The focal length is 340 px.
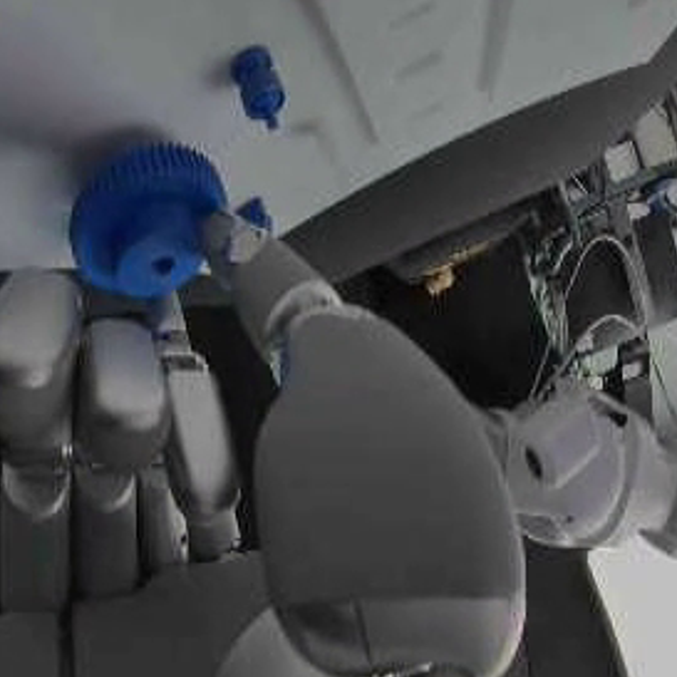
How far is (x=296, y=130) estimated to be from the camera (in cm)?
13.9

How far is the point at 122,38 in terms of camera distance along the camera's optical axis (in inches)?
2.34

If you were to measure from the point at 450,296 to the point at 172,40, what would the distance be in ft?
9.737

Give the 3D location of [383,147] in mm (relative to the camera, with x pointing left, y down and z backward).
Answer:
(-30, -89, -189)

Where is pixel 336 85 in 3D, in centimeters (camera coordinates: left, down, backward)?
(-0.3, -8.0, -12.2)

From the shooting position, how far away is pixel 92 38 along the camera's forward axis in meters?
0.054

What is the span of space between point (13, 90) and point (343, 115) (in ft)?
0.422

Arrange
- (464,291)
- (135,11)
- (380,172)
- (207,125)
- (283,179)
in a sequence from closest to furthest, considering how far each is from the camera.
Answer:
(135,11) → (207,125) → (283,179) → (380,172) → (464,291)

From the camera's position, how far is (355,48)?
0.097 metres

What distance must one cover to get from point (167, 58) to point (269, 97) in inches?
1.24

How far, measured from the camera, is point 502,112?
0.194 metres

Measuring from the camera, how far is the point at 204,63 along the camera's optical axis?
8.3cm

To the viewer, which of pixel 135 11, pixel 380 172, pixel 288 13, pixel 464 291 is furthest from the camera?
pixel 464 291

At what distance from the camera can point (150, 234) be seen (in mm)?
101

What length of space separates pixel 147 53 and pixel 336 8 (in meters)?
0.053

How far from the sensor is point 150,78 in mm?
76

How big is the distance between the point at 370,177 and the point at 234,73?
0.479 feet

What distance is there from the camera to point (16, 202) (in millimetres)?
79

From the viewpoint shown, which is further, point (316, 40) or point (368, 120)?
point (368, 120)

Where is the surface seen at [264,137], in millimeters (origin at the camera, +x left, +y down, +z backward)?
(29, -70, -134)

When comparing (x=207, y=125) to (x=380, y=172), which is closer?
(x=207, y=125)

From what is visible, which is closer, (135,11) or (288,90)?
(135,11)

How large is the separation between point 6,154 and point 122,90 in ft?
0.135
